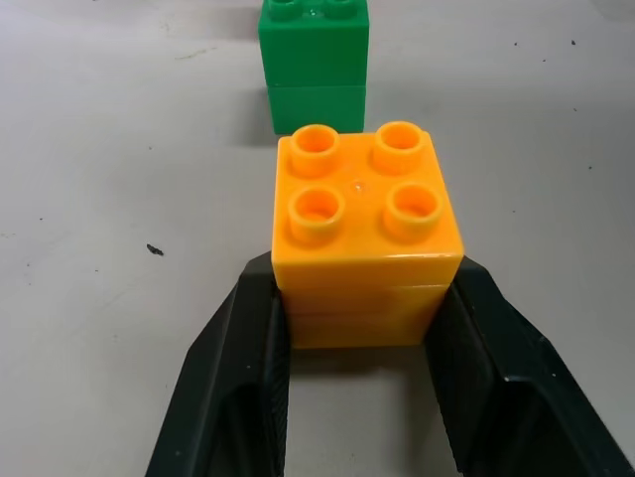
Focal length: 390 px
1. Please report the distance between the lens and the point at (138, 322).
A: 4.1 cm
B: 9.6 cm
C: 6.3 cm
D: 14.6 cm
B
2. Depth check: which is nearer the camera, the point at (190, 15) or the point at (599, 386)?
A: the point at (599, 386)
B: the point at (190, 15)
A
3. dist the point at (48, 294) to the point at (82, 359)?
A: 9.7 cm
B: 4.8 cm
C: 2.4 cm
C
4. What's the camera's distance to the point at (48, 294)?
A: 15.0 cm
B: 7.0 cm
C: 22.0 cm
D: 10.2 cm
D
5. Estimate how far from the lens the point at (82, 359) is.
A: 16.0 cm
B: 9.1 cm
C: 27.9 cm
B
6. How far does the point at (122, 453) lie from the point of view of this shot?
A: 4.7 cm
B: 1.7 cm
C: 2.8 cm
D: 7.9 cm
D
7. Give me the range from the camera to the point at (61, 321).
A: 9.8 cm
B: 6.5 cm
A
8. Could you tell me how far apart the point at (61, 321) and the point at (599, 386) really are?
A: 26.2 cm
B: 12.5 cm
B
